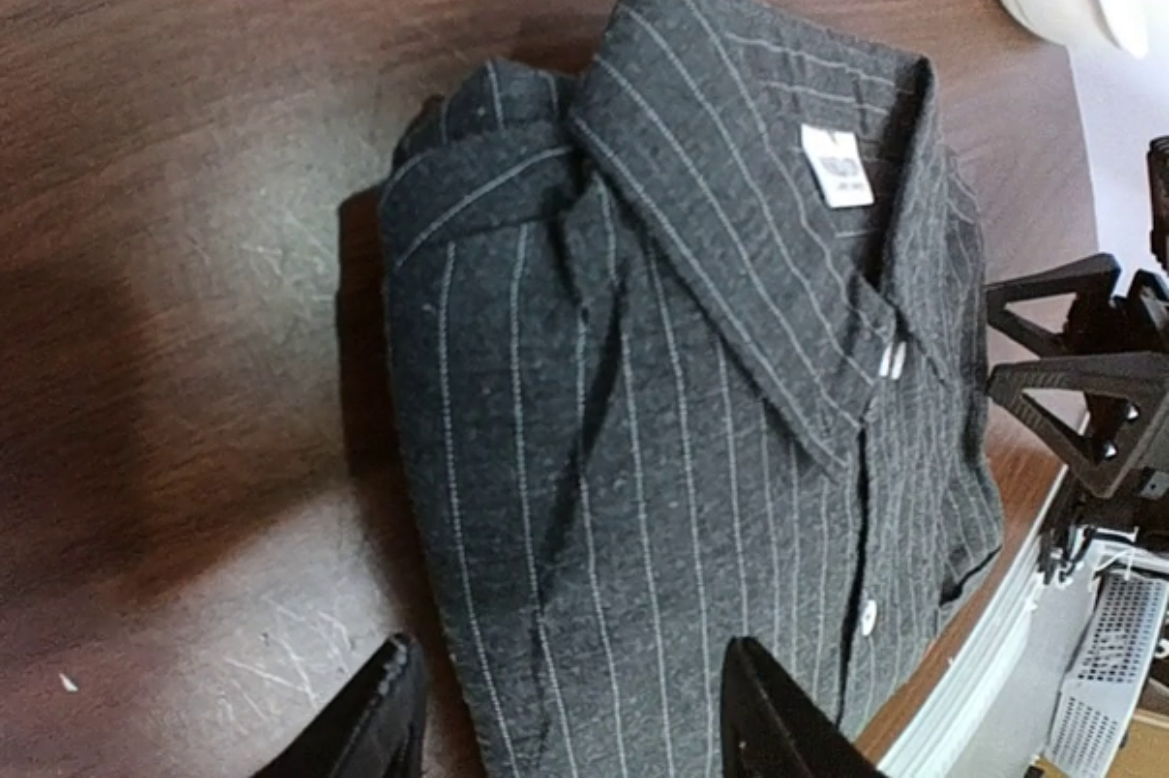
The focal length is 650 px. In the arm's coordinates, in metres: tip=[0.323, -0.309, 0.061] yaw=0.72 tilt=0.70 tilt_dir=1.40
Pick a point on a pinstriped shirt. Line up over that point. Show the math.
Pinstriped shirt: at (689, 386)
Going straight down, the gripper lands at: (516, 628)
Error right in the image ≈ 0.035 m
Error up in the image ≈ 0.043 m
Image right, in the arm's axes = (cos(yaw), sin(yaw)) = (cos(0.72), sin(0.72)) = (0.752, 0.659)
Image up, in the arm's axes = (-sin(yaw), cos(yaw)) = (-0.659, 0.752)
Move = error right * image right + error up * image up = 0.035 * (0.752, 0.659) + 0.043 * (-0.659, 0.752) = (-0.002, 0.055) m
New position = tip + move = (0.323, -0.309) + (-0.002, 0.055) = (0.321, -0.254) m
Distance to move = sqrt((-0.002)^2 + 0.055^2) = 0.055 m
Lined up to begin with (within 0.02 m)? 0.055 >= 0.02, so no
